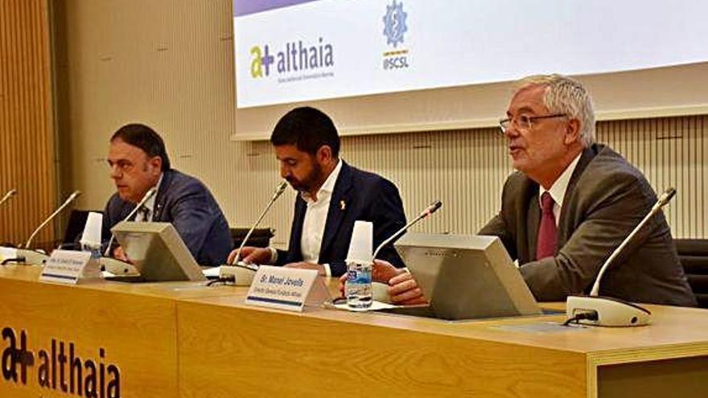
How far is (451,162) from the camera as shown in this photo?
503 cm

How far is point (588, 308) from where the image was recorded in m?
2.31

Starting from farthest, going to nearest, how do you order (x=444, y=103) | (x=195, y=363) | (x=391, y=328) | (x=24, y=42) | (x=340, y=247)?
(x=24, y=42), (x=444, y=103), (x=340, y=247), (x=195, y=363), (x=391, y=328)

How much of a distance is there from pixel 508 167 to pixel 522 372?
9.21 ft

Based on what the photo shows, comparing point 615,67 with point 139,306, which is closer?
point 139,306

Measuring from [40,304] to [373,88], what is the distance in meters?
2.00

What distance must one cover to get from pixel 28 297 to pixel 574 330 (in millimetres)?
2092

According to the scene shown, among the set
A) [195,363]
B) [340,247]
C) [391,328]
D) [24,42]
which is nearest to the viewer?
[391,328]

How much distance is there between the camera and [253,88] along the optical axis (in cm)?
587

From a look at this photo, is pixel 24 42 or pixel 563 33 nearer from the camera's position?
pixel 563 33

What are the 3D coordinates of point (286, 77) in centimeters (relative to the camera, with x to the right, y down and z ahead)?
(-31, -56, 563)

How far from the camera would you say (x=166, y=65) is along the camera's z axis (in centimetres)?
674

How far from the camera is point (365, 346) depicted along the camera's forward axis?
240 cm

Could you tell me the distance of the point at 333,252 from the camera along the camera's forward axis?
4141mm

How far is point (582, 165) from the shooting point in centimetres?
315

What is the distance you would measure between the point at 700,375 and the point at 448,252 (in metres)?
0.61

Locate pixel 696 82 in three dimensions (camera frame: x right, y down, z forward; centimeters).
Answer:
(111, -38, 395)

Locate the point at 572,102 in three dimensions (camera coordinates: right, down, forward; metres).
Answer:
(0.57, -0.25, 3.19)

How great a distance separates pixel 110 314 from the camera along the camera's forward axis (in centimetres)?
336

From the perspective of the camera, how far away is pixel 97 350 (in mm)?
3393

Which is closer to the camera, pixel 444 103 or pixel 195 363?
pixel 195 363

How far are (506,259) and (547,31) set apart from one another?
2.09 meters

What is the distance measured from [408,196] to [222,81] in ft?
4.91
